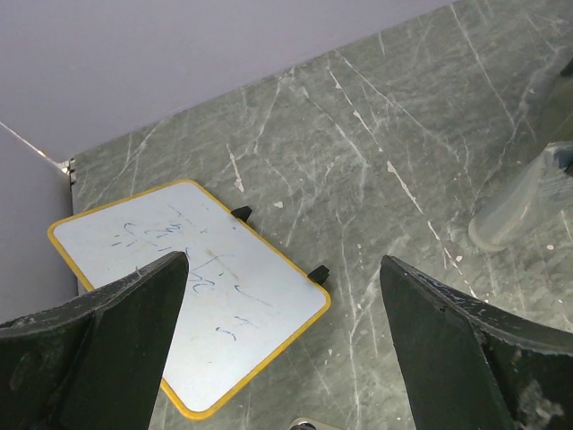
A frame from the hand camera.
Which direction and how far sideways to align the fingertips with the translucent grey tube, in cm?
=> right by 22.2 cm
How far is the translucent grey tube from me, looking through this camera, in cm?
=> 30.6 cm
